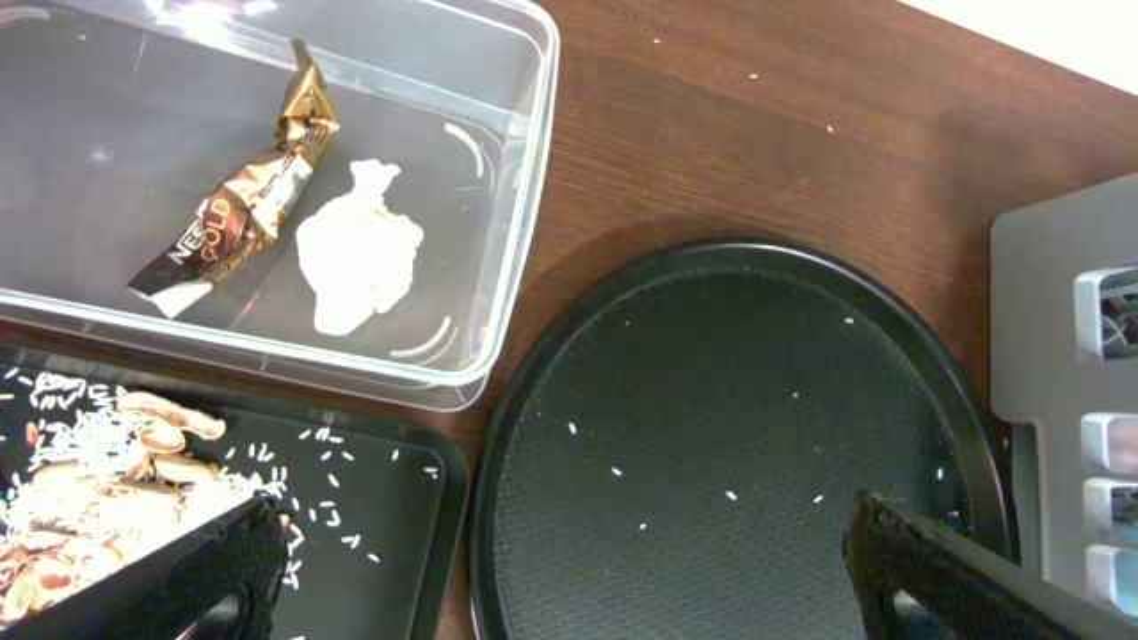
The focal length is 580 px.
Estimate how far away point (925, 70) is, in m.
0.486
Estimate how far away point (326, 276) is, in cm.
28.7
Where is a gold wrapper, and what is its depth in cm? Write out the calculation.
Position in the image: (246, 205)
Edge pixels: (167, 313), (325, 81)
Size in the image = √((325 - 167)² + (313 - 81)²) = 281 px
Real size ≈ 14.1 cm
Depth = focal length · real size / size in the image = 580 · 14.1 / 281 = 29.1 cm
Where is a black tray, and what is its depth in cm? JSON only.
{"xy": [756, 388], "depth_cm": 37.8}
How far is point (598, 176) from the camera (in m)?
0.386
